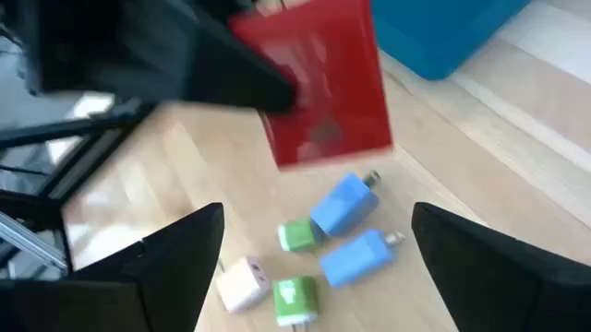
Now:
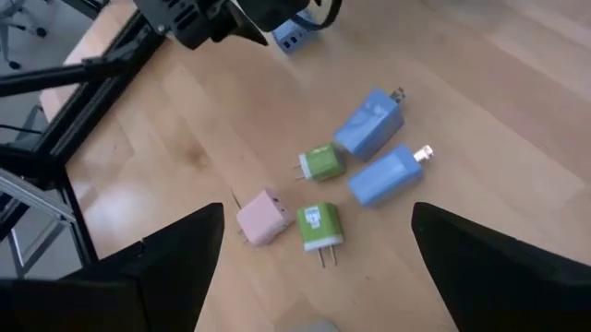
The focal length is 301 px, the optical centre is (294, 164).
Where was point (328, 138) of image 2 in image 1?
[306, 212]
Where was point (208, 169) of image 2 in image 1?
hidden
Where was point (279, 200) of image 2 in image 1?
[259, 267]
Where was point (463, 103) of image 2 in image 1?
[435, 188]
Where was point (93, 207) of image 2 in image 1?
[84, 252]
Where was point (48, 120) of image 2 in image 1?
[52, 161]
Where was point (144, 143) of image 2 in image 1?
[138, 194]
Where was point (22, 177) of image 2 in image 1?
[17, 220]
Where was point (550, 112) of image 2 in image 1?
[516, 205]
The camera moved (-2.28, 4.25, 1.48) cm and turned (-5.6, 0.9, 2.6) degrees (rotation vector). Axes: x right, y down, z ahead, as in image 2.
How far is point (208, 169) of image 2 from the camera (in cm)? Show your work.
In image 1: hidden, so can't triangulate
Depth ≈ 37.2 cm
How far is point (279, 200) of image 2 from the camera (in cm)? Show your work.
In image 1: (259, 267)
Lens distortion: small
Corrected for the turn = (259, 267) rotated by (5.6, -0.9, -2.6) degrees = (259, 237)
Parallax in y = 237 − 200 = 37 px
Pixels from centre = 237 − 164 = 73 px
Depth = (focal length × move down − pixels from centre × move ahead) / parallax = (301 × 4.25 − 73 × 1.48) / 37 = (1279.25 − 108.04) / 37 = 1171.21 / 37 = 31.7 cm
